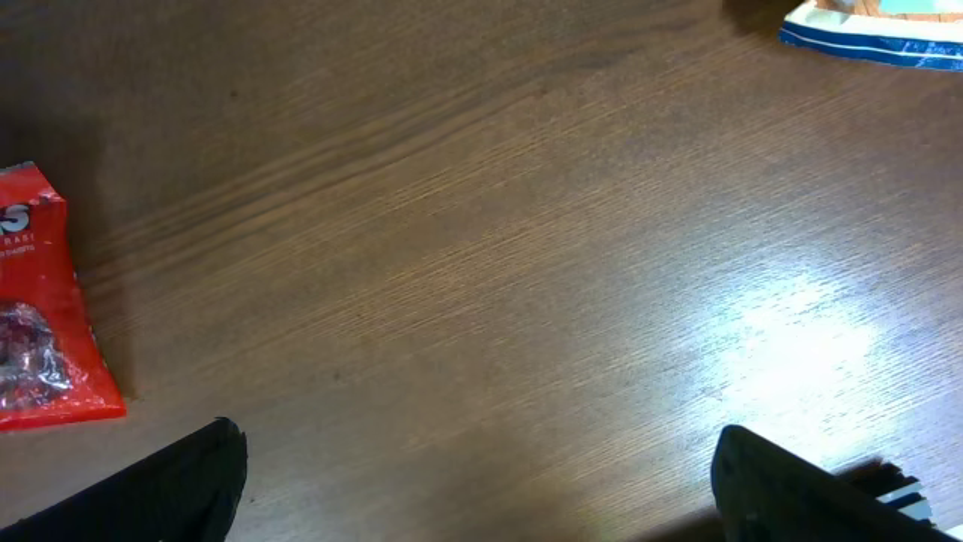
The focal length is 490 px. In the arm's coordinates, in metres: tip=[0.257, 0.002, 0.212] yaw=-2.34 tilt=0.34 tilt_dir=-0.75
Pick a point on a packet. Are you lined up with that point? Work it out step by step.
Packet: pixel (57, 390)
Spot straight below the gripper: (481, 292)
Gap right in the image ~ -0.271 m
Gap up in the image ~ -0.065 m
Image right, in the arm's axes = (cos(yaw), sin(yaw)) = (cos(-2.34), sin(-2.34)) = (-0.696, -0.718)
Image up, in the arm's axes = (-sin(yaw), cos(yaw)) = (0.718, -0.696)
Move = gap right * image right + gap up * image up = -0.271 * (-0.696, -0.718) + (-0.065) * (0.718, -0.696) = (0.142, 0.240) m
Goal = tip + move = (0.257, 0.002) + (0.142, 0.240) = (0.399, 0.242) m
Distance to move = sqrt(0.142**2 + 0.240**2) = 0.279 m
Lined up (within 0.02 m)? 0.279 >= 0.02, so no
